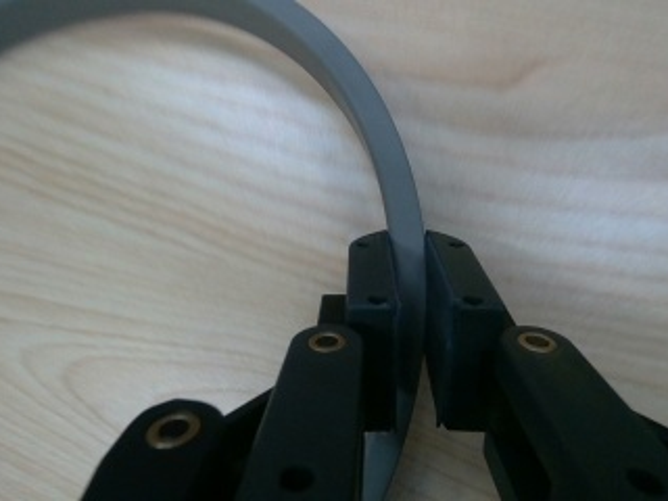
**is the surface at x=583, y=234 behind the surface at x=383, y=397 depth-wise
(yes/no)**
yes

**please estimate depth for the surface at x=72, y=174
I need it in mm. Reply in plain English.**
The distance from the camera to the surface at x=72, y=174 is 151 millimetres.

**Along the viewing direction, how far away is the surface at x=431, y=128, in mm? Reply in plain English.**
Measured from the camera, the surface at x=431, y=128 is 132 millimetres away.

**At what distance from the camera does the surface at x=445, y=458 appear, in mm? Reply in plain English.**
From the lens, the surface at x=445, y=458 is about 111 millimetres away.

